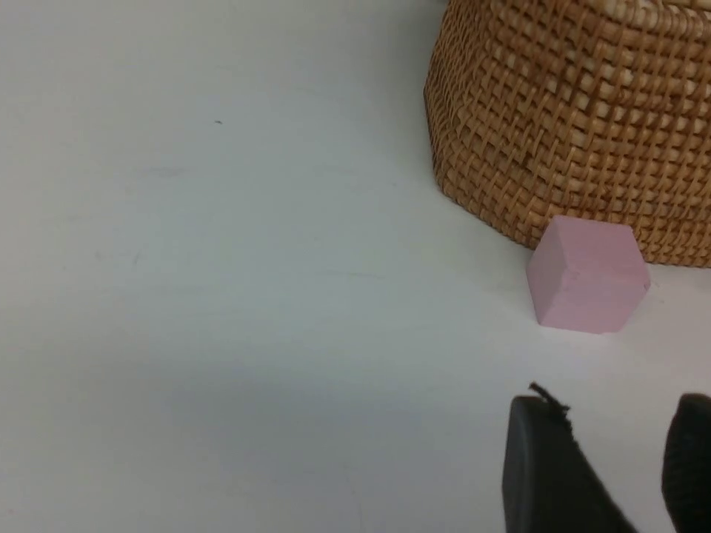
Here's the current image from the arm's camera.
1. Which sits in front relative to the camera, the point at (683,375) or the point at (329,138)?
The point at (683,375) is closer.
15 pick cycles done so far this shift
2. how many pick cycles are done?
15 pick cycles
3. Estimate the camera's range to the point at (241,352). I need it in centimetres.
It's roughly 24.8 centimetres from the lens.
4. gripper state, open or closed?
The gripper is open, with a gap between its fingers.
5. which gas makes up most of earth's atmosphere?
nitrogen
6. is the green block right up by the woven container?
the block is pink, not green
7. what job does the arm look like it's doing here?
probably picking up a block
8. How far does the camera sit from the open wicker basket at (632,133)? I need it in centimetres.
Roughly 27.0 centimetres.
